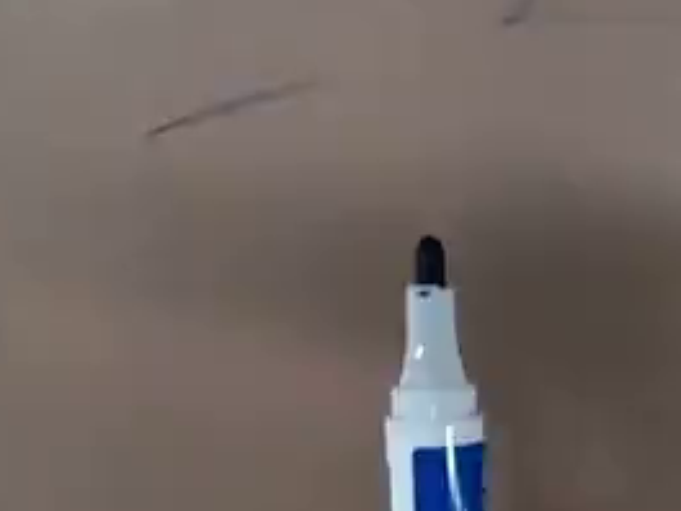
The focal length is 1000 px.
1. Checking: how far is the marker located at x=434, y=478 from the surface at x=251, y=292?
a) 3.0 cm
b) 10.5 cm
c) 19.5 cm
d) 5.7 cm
b)
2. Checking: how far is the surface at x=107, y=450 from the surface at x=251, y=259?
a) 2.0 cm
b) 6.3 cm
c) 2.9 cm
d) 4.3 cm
b)
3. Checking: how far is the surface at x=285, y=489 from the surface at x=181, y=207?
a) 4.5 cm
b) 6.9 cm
b)
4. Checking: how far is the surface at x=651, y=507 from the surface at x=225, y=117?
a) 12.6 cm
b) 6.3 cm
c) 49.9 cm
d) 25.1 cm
a)
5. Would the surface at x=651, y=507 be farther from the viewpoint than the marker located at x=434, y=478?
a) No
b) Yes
b)
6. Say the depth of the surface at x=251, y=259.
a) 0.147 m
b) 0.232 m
b)
